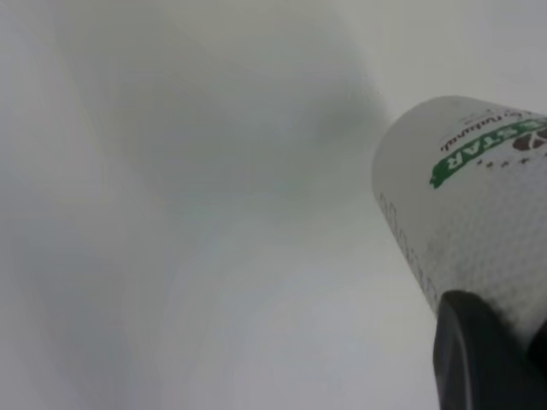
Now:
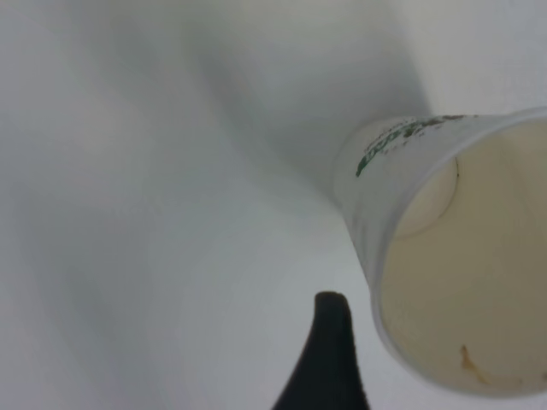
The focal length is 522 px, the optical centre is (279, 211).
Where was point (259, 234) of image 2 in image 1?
[243, 249]
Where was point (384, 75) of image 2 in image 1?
[339, 109]
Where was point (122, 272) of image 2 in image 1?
[127, 288]
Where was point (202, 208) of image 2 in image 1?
[194, 229]
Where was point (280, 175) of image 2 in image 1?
[258, 197]
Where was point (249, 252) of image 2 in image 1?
[235, 265]
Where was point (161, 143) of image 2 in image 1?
[156, 175]
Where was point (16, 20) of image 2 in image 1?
[35, 82]
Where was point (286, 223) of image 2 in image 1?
[266, 238]
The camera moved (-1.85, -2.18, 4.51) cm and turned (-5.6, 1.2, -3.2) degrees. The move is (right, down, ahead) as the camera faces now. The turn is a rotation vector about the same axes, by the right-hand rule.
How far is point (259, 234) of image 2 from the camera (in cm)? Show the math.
In image 1: (243, 249)
Lens distortion: small
Corrected for the turn = (243, 249) rotated by (5.6, -1.2, 3.2) degrees = (231, 196)
Shift in y = 196 - 234 = -38 px
Pixels from centre = 196 - 211 = -15 px
Depth = (focal length · move down - pixels from centre · move ahead) / shift = (522 · (-2.18) - (-15) · 4.51) / (-38) = (-1137.96 - (-67.65)) / (-38) = -1070.31 / (-38) = 28.2 cm
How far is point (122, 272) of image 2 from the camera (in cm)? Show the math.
In image 1: (127, 288)
Lens distortion: small
Corrected for the turn = (127, 288) rotated by (5.6, -1.2, 3.2) degrees = (114, 228)
Shift in y = 228 - 272 = -44 px
Pixels from centre = 228 - 211 = 17 px
Depth = (focal length · move down - pixels from centre · move ahead) / shift = (522 · (-2.18) - 17 · 4.51) / (-44) = (-1137.96 - 76.67) / (-44) = -1214.63 / (-44) = 27.6 cm
